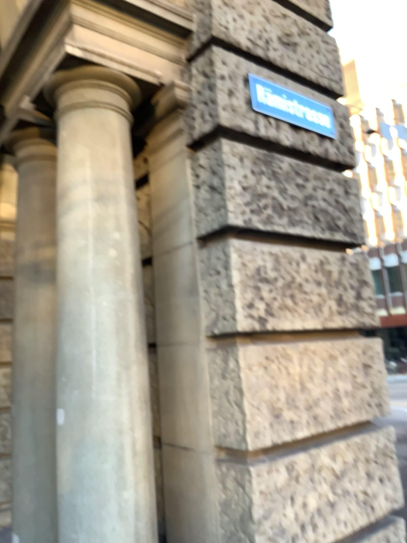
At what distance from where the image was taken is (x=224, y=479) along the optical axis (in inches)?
81.4

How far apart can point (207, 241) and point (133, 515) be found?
1240mm

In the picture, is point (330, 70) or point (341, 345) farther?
point (330, 70)

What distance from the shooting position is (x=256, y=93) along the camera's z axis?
8.15 ft

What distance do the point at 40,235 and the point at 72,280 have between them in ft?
2.55

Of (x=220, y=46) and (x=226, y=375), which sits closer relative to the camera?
(x=226, y=375)

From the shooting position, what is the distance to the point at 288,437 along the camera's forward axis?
2.17 metres

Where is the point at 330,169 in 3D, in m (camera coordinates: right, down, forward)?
(0.78, -0.59, 2.81)

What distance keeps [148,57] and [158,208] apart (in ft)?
2.59

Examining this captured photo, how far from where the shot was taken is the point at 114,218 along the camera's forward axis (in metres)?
2.08

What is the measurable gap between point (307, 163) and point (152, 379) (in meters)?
1.51

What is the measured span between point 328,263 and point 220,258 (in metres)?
0.72

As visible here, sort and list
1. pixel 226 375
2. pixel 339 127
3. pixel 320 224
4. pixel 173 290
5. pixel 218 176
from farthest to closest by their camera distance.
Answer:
pixel 339 127 > pixel 320 224 > pixel 173 290 > pixel 218 176 > pixel 226 375

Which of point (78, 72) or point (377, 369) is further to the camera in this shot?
point (377, 369)

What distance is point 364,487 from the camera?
241 centimetres

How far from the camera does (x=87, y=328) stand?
6.36ft

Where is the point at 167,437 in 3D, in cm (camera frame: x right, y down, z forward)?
(-18, 89, 239)

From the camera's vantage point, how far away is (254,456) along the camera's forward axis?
2.06 metres

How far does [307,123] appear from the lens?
8.85 ft

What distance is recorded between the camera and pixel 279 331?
2.31 meters

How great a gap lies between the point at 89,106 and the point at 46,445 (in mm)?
1713

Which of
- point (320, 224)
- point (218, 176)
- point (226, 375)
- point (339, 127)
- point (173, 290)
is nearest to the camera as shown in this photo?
point (226, 375)

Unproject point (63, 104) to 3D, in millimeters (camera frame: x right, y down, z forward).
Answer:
(-660, -768, 2176)
